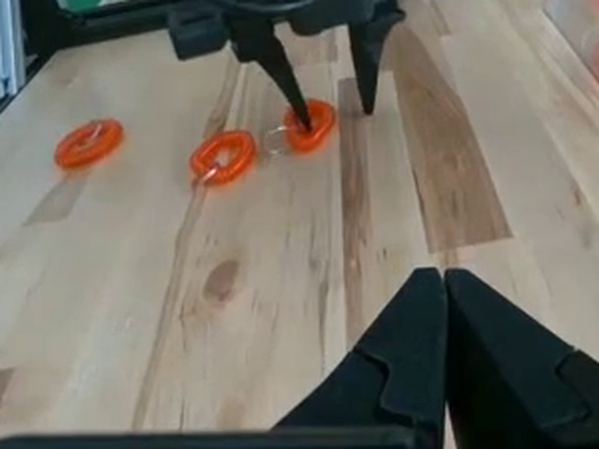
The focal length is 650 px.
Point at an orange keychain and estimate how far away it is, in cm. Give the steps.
Pixel: (94, 138)
Opposite edges: (55, 161), (121, 128)
Apparent size = √((121 − 55)² + (161 − 128)²) = 74 px
True size ≈ 5.5 cm
Distance = focal length × true size ÷ apparent size = 650 × 5.5 ÷ 74 = 48.3 cm
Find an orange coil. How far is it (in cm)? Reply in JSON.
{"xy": [224, 154], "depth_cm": 45.5}
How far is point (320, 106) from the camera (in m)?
0.49
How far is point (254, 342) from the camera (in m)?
0.31
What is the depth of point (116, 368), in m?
0.31
